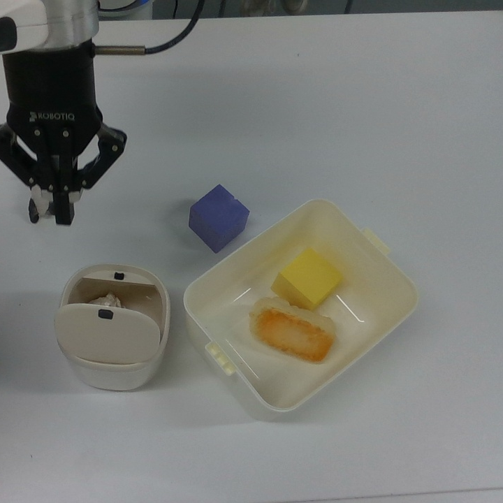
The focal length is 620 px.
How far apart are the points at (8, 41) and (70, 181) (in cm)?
15.3
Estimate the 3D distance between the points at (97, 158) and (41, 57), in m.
0.10
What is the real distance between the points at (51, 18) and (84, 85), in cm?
6.6
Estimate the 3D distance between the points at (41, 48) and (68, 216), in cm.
17.1
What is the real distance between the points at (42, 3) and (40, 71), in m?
0.06
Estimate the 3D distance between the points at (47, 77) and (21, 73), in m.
0.02
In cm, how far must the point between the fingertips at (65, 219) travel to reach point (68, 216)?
1.6
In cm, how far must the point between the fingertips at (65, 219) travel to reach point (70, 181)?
5.3
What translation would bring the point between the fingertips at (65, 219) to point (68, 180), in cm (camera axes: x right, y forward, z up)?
0.9, -4.1, 3.3
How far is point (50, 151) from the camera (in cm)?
56.2
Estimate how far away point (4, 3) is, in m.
0.45
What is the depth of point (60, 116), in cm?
54.1
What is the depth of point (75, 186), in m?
0.59
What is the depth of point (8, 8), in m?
0.45
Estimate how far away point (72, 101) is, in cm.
51.3
